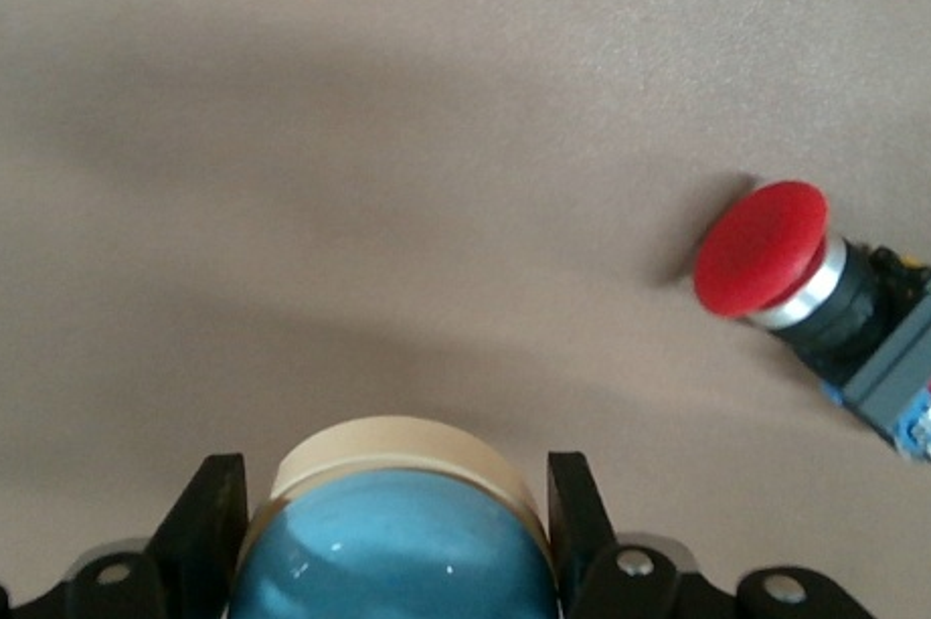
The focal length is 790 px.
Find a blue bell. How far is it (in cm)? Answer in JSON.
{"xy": [393, 571], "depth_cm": 12.5}
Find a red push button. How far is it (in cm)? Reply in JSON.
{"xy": [826, 308], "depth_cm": 17.7}
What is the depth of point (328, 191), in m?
0.204
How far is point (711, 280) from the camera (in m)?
0.190
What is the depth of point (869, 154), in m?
0.202
